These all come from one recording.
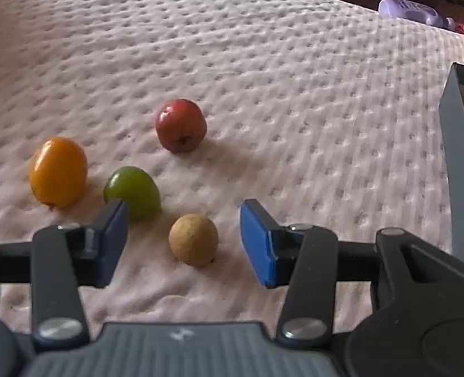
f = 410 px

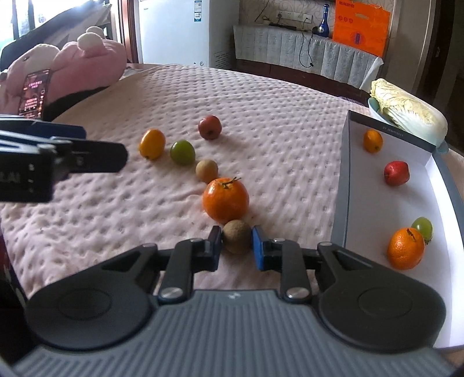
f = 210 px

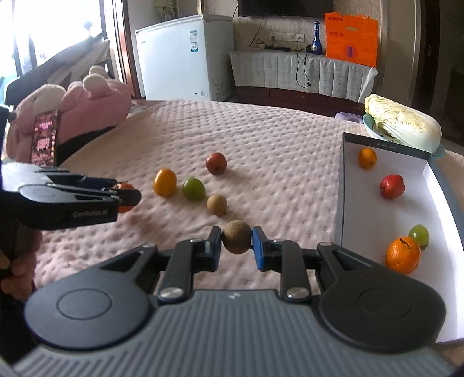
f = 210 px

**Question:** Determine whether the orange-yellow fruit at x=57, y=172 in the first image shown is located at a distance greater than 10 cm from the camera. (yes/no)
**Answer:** Yes

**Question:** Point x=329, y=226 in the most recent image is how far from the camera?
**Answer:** 22.2 cm

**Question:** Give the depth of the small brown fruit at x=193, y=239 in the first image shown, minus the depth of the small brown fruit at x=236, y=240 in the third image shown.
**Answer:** 6.0 cm

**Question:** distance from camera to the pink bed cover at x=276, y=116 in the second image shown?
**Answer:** 33.8 cm

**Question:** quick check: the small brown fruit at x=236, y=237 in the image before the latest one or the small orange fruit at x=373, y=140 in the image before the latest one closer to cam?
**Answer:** The small brown fruit

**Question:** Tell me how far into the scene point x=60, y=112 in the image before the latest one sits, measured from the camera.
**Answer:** 33.9 cm

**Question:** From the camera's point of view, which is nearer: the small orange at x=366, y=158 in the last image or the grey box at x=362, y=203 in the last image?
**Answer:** The grey box

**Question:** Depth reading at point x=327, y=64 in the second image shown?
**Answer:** 138.6 cm

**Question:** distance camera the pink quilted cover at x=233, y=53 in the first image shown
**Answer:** 34.0 cm

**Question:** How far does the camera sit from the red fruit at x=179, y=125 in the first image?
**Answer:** 24.0 cm

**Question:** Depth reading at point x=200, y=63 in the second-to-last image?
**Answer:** 166.0 cm

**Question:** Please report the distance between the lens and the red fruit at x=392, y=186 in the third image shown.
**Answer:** 22.4 cm

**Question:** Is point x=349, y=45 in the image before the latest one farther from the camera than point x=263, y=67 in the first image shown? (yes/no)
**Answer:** Yes

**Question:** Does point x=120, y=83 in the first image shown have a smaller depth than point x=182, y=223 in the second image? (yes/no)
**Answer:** No

